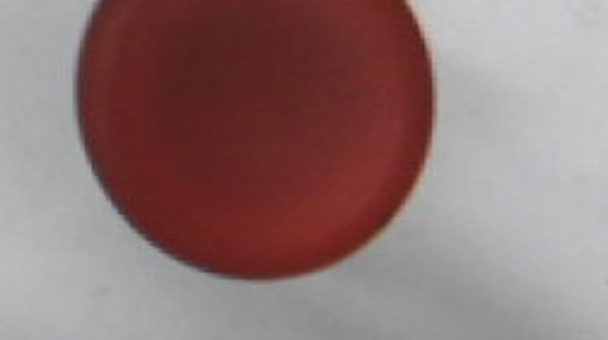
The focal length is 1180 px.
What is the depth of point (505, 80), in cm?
20.2
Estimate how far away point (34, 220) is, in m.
0.201
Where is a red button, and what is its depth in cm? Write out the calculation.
Location: (256, 85)
Edges: (78, 95), (433, 95)
Size in pixels = 433 - 78 = 355 px
True size ≈ 3.8 cm
Depth = focal length · true size / size in pixels = 1180 · 3.8 / 355 = 12.6 cm
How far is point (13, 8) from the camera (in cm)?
19.4
